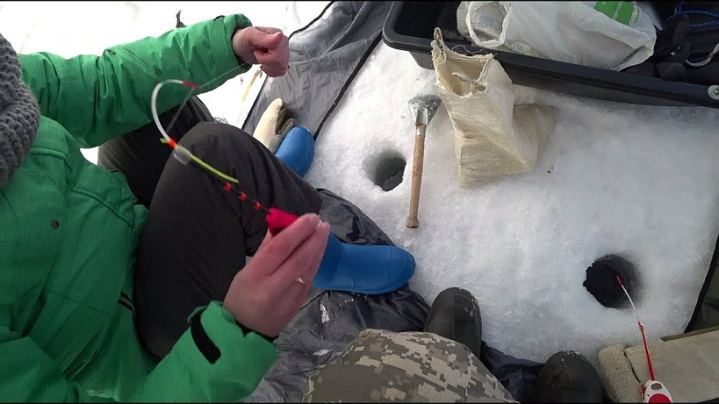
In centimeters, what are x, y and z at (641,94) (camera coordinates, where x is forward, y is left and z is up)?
(81, -49, 19)

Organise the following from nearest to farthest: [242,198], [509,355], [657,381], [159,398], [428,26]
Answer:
[159,398] < [242,198] < [657,381] < [509,355] < [428,26]

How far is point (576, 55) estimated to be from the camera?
33.0 inches

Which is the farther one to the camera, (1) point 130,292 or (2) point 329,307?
(2) point 329,307

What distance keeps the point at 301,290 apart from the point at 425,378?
0.58 ft

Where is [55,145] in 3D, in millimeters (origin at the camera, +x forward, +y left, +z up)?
(650, 419, 78)

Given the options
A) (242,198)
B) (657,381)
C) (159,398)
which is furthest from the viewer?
(657,381)

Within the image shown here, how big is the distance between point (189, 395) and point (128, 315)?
0.94 feet

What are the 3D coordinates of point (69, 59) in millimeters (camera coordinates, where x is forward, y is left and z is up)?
(753, 465, 228)

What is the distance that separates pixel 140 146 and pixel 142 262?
0.84 ft

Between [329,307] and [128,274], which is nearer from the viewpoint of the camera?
[128,274]

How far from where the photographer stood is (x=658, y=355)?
0.73 metres

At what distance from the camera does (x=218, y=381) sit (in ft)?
1.53

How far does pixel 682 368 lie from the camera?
711 mm

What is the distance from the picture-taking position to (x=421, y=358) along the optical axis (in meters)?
0.58

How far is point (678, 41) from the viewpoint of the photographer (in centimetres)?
81

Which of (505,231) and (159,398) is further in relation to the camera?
(505,231)

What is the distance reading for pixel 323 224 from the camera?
532 mm

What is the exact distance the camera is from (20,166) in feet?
1.92

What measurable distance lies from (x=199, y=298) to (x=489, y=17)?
0.69 meters

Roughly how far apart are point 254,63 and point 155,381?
0.56 m

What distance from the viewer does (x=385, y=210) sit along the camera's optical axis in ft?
3.23

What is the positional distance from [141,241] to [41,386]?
0.23 meters
